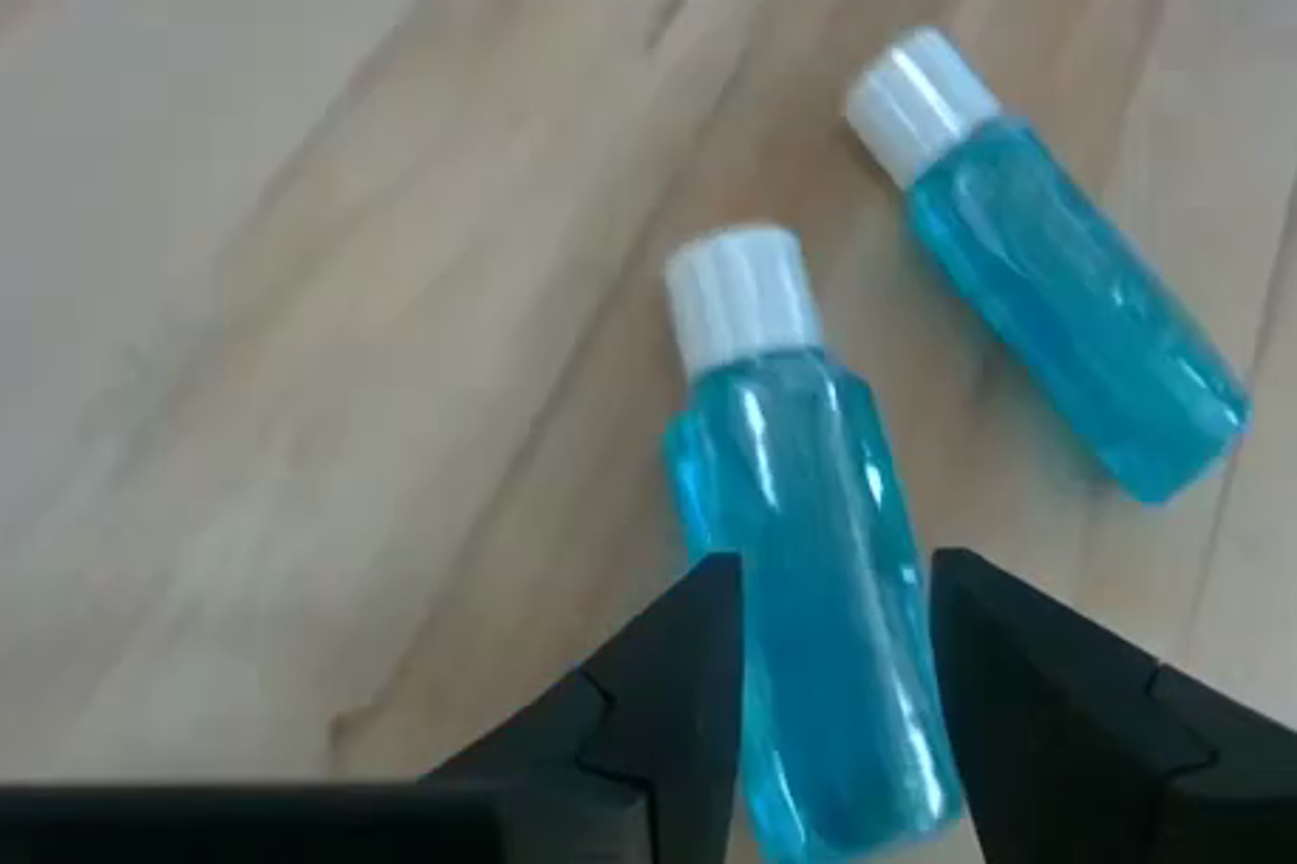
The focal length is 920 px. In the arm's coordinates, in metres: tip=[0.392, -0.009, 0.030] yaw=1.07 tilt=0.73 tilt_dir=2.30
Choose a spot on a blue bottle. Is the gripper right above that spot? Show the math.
Blue bottle: at (1080, 310)
Spot straight below the gripper: (795, 590)
Offset right in the image: about 0.050 m
Offset up in the image: about 0.048 m
Image right, in the arm's axes = (cos(yaw), sin(yaw)) = (cos(1.07), sin(1.07)) = (0.480, 0.877)
Image up, in the arm's axes = (-sin(yaw), cos(yaw)) = (-0.877, 0.480)
Move = offset right * image right + offset up * image up = 0.050 * (0.480, 0.877) + 0.048 * (-0.877, 0.480) = (-0.018, 0.067) m
New position = tip + move = (0.392, -0.009) + (-0.018, 0.067) = (0.374, 0.058) m
Distance to move = sqrt((-0.018)^2 + 0.067^2) = 0.069 m
Lined up (within 0.02 m)? 0.069 >= 0.02, so no
